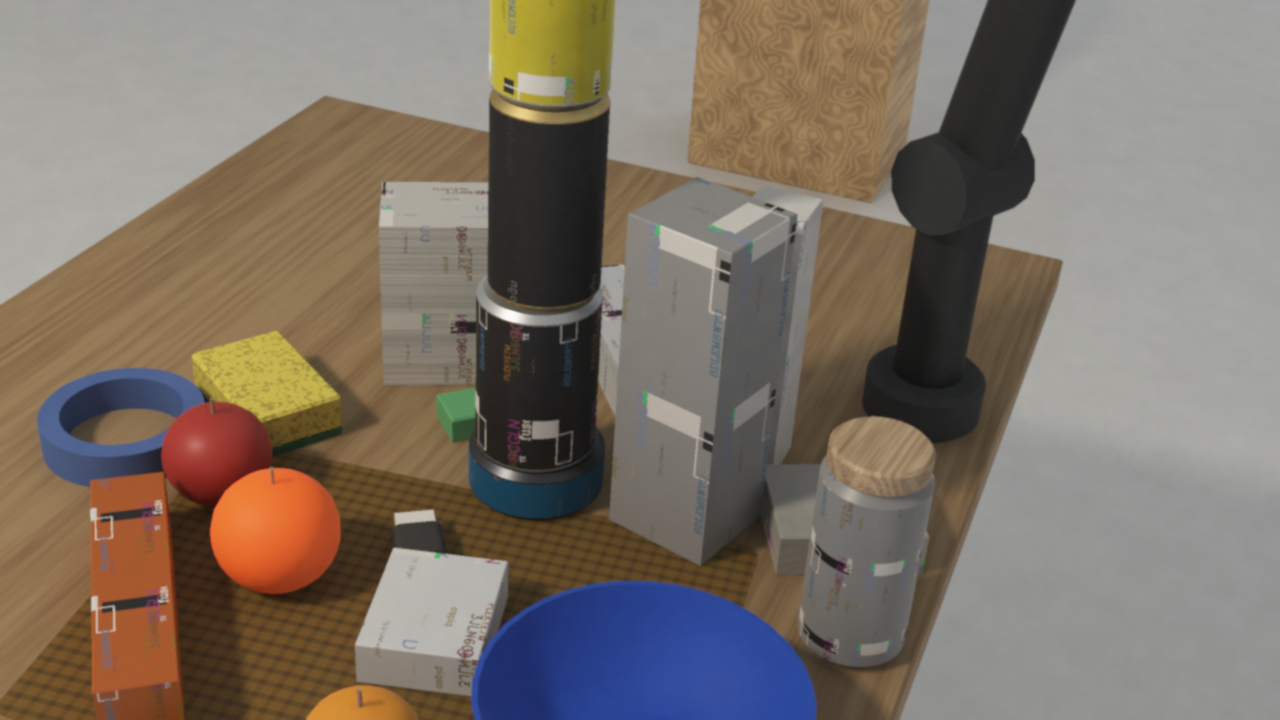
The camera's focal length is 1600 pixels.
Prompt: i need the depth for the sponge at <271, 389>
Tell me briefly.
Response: Somewhere near 103.0 cm.

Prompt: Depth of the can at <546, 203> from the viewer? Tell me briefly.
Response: Somewhere near 86.9 cm.

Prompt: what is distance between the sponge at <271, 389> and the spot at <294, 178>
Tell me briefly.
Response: About 38.1 cm apart.

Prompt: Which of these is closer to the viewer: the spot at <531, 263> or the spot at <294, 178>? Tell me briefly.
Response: The spot at <531, 263> is in front.

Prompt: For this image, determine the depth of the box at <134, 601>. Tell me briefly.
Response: Its depth is about 83.9 cm.

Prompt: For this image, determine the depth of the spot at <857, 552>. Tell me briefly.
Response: Roughly 83.7 cm from the viewpoint.

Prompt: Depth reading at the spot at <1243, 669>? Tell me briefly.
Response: Maybe 181.6 cm.

